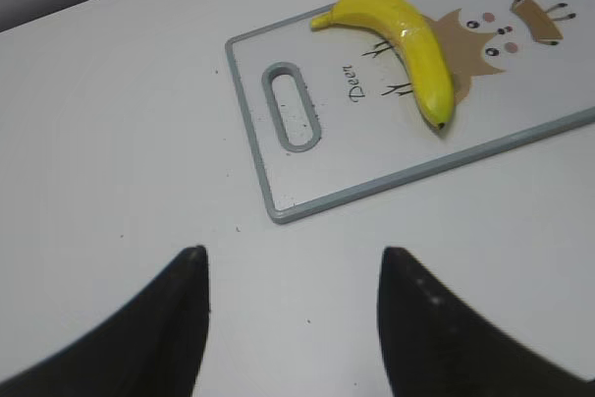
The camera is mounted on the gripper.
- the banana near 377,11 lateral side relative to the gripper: Right.
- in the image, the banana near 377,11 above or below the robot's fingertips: Above.
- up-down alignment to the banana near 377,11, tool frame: Up: 3.9 centimeters.
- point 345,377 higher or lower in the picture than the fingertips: Lower.
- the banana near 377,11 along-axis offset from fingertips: 37.8 centimeters.
